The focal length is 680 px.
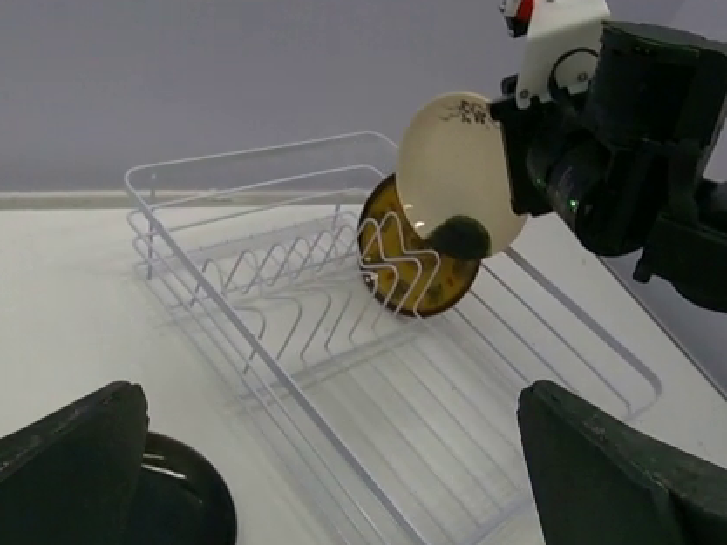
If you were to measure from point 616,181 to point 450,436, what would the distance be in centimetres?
31.0

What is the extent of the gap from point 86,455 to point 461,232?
53.2 cm

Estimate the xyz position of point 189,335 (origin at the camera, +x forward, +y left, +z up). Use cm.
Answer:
(60.0, 15.4, -5.6)

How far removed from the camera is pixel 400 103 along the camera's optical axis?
813mm

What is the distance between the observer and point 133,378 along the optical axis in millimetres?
546

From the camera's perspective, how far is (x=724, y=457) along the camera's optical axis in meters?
0.715

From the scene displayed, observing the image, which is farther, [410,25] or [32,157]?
[410,25]

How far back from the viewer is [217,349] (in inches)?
23.54

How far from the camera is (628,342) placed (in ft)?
2.681

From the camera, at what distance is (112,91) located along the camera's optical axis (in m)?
0.649

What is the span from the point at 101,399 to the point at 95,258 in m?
0.545

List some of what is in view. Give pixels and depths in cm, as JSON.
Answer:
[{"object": "amber plate", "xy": [396, 265], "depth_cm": 70.0}]

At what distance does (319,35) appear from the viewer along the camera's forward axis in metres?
0.704

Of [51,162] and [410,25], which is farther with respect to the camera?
[410,25]

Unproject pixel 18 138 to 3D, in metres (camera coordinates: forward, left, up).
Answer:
(0.640, 0.322, 0.125)

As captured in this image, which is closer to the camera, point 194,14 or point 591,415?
point 591,415

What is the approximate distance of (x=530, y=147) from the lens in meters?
0.460

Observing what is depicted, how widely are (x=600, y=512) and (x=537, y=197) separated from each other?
15.79 inches
